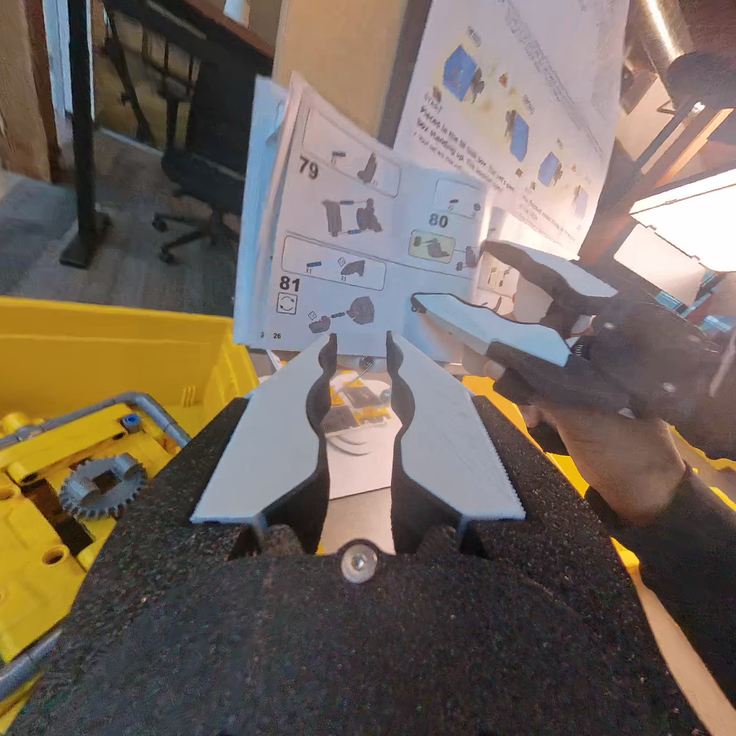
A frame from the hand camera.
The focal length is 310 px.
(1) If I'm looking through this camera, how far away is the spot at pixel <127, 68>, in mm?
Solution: It's roughly 2373 mm from the lens.
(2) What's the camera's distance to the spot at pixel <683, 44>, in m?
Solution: The spot at pixel <683, 44> sits about 2.587 m away.
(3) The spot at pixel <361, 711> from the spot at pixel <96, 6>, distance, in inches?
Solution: I get 156.3 in.
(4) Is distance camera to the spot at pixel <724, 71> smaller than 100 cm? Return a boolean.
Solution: False
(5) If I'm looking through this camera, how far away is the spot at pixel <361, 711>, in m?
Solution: Approximately 0.038 m.
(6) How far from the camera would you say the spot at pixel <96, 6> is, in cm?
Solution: 223.6 cm, roughly.
